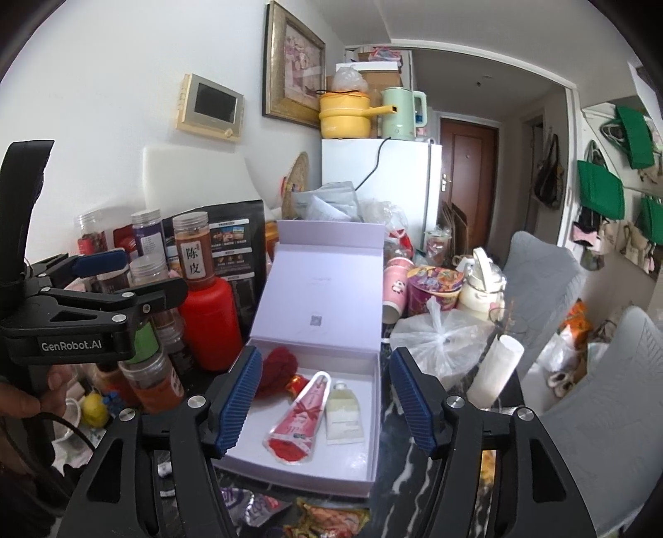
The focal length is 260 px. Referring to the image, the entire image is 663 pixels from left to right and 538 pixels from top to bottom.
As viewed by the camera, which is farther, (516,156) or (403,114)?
(516,156)

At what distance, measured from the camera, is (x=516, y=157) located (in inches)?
88.28

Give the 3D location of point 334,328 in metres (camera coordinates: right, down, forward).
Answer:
(0.014, 0.077, 0.424)

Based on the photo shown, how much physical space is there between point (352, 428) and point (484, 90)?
9.293ft

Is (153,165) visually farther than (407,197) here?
No

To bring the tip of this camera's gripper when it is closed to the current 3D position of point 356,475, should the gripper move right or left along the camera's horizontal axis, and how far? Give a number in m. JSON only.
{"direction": "right", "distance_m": 0.037}

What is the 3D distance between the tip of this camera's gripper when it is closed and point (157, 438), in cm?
9.2

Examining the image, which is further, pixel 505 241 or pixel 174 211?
pixel 505 241

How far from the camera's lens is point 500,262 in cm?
287.4

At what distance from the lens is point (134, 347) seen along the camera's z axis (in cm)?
8.8

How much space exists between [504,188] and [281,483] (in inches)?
148.94

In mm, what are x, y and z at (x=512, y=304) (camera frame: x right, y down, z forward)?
(363, 43, 400)

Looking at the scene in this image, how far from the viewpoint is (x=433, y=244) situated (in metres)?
0.79

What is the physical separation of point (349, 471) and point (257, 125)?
0.91 m

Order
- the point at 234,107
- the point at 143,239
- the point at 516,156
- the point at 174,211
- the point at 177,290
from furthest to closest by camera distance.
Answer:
the point at 516,156 > the point at 234,107 > the point at 174,211 > the point at 143,239 > the point at 177,290

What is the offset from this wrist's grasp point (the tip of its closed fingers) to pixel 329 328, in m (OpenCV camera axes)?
(0.004, 0.040, 0.295)

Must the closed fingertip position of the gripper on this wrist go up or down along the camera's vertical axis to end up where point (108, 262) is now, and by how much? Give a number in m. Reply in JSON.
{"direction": "up", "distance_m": 0.055}

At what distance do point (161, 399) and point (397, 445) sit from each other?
0.35 meters

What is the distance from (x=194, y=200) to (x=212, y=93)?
0.29m

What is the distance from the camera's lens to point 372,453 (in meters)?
0.26

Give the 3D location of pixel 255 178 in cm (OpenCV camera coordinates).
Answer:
(-22.8, -34.0, 75.7)

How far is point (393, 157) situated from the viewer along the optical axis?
91.3 centimetres

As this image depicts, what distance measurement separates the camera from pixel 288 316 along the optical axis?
0.44 metres

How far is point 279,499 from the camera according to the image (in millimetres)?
222

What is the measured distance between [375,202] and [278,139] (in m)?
0.43

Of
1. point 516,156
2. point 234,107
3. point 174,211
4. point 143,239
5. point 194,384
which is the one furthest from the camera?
point 516,156

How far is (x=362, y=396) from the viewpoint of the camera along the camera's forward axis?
1.240 feet
